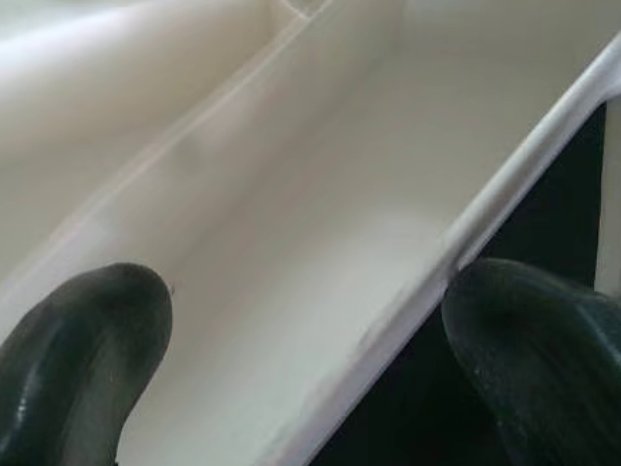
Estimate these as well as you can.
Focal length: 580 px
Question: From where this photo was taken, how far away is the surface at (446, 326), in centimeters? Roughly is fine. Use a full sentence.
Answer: From the viewpoint of this photo, the surface at (446, 326) is 10 centimeters away.

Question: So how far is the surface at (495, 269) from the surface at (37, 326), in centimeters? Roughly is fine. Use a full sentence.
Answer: In the real scene, the surface at (495, 269) and the surface at (37, 326) are separated by 7 centimeters, point to point.

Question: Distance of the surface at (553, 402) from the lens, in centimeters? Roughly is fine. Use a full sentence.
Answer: From the viewpoint of this photo, the surface at (553, 402) is 7 centimeters away.

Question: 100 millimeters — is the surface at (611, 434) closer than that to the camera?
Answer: yes

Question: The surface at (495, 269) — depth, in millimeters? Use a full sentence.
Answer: The range from the camera to the surface at (495, 269) is 91 millimeters.

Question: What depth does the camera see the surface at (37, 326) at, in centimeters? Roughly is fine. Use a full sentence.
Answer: The camera sees the surface at (37, 326) at a depth of 6 centimeters.

